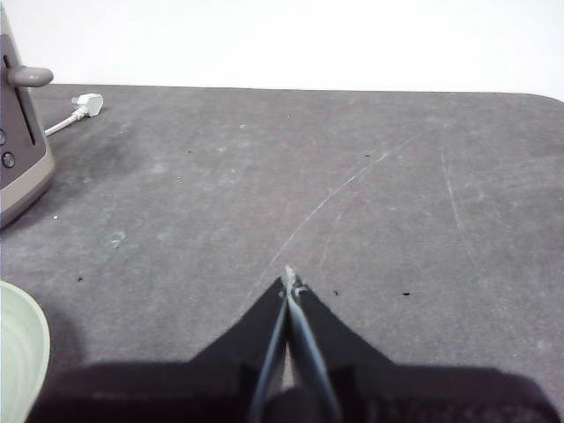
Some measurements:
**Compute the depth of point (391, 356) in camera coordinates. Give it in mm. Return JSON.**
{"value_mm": 257}

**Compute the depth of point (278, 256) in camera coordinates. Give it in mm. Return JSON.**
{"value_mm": 338}

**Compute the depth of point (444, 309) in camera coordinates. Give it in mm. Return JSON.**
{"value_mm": 291}

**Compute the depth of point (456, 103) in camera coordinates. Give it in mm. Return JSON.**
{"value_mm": 689}

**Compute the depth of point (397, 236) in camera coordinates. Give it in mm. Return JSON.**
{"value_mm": 364}

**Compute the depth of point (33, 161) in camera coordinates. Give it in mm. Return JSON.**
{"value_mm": 375}

